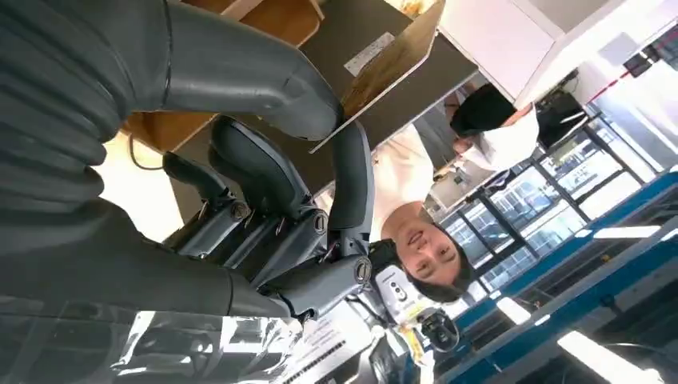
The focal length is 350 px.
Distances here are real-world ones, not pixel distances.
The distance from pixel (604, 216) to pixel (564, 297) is 4 feet.
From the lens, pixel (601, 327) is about 11 feet away.
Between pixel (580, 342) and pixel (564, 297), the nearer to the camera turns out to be pixel (580, 342).
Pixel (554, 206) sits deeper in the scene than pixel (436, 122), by 6 feet.
